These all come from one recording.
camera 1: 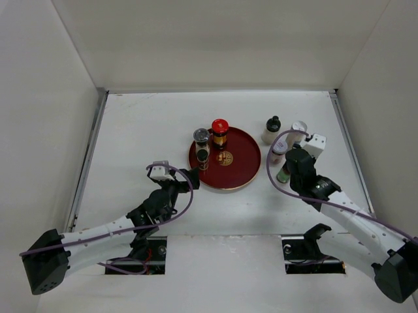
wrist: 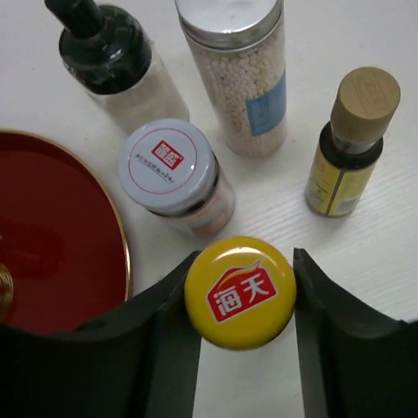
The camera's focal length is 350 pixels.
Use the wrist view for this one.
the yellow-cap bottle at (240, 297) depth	102 mm
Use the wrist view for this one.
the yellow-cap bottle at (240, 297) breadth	33 mm
